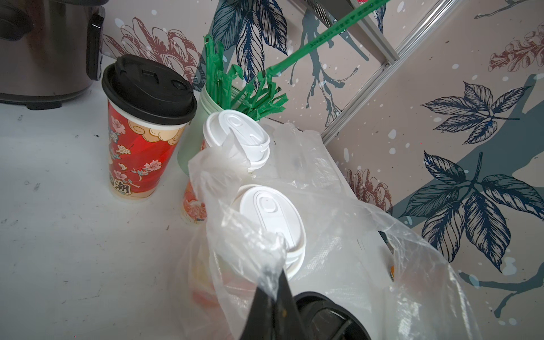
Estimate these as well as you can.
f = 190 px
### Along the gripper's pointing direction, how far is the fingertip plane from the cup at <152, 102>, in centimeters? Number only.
12.7

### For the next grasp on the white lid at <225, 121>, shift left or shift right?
left

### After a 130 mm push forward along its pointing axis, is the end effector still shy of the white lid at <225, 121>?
Yes

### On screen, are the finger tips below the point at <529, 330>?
No

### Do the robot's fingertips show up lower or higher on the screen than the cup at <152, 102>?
Lower

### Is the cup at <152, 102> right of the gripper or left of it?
left

